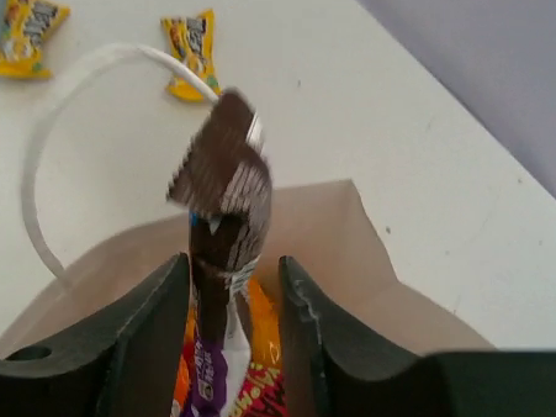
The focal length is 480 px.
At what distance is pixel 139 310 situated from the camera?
3.77 inches

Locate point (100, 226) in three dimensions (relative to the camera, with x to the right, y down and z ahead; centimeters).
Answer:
(-17.5, 1.8, 46.7)

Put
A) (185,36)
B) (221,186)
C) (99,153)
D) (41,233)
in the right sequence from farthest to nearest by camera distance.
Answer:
(185,36), (99,153), (41,233), (221,186)

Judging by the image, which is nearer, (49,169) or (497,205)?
(49,169)

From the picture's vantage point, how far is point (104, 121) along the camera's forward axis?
512mm

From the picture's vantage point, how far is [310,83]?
1.971ft

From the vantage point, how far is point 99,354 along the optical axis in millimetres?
71

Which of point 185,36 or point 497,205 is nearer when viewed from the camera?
point 185,36

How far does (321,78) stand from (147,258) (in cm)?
42.9

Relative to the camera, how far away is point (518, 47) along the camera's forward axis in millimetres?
565

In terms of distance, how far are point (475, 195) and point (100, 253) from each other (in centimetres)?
50.0

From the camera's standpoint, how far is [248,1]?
62.6 cm

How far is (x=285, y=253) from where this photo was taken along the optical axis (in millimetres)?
288

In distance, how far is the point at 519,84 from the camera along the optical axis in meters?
0.588

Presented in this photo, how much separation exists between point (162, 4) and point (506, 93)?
0.439 metres

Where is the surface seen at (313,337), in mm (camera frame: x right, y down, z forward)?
(6, 22, 84)

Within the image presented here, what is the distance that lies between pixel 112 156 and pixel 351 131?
0.280 metres

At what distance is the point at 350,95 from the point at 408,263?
0.721ft

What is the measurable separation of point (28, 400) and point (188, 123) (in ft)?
1.668

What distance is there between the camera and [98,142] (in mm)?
500

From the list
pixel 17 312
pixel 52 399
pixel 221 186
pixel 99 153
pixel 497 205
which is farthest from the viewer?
pixel 497 205

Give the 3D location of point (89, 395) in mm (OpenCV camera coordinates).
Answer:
(-25, 25, 62)
